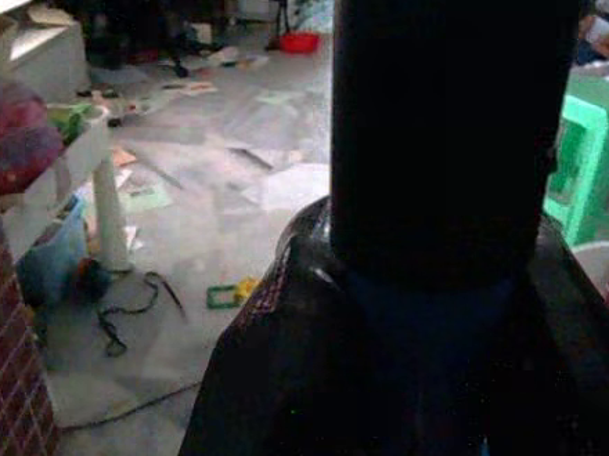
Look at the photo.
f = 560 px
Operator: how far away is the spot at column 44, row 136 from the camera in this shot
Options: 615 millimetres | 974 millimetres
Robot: 974 millimetres
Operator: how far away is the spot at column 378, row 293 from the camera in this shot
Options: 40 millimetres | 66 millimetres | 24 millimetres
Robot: 66 millimetres
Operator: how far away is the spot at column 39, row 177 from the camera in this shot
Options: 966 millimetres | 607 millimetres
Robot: 966 millimetres
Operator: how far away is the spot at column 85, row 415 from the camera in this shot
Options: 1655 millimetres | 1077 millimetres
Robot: 1077 millimetres
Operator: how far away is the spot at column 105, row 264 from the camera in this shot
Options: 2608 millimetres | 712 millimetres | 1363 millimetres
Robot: 1363 millimetres
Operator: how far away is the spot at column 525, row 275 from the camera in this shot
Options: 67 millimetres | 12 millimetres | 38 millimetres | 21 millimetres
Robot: 67 millimetres
